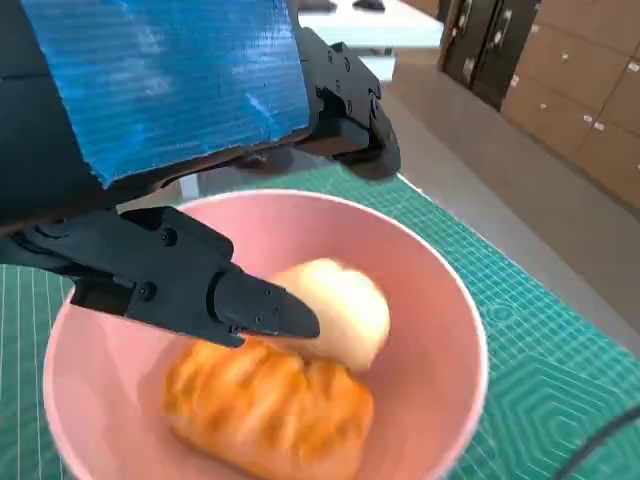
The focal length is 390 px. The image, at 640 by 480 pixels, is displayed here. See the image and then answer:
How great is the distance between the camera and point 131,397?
18.6cm

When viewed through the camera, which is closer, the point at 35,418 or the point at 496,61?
the point at 35,418

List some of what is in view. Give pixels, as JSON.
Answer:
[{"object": "pale bread roll", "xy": [335, 311]}, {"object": "orange-glazed loaf", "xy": [271, 405]}]

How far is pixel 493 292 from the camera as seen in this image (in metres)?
0.348

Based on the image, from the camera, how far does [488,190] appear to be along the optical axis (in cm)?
172.9

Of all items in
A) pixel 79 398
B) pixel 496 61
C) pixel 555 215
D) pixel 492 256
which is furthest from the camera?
pixel 496 61

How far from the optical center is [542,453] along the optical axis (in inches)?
9.53

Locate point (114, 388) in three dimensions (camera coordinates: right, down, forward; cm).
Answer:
(-9.5, 6.8, 18.0)

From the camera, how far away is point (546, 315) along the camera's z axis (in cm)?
33.3

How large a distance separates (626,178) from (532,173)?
370mm

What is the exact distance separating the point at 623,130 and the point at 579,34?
0.523 m

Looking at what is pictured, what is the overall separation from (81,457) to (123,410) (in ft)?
0.147

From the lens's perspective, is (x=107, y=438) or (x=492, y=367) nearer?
(x=107, y=438)

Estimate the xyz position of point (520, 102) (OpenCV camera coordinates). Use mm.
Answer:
(1144, -794, 2205)

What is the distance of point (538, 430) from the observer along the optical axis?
0.253 metres

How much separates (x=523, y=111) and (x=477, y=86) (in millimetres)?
477

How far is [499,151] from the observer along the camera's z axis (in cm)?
202.7

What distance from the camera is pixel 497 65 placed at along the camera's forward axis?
7.842ft
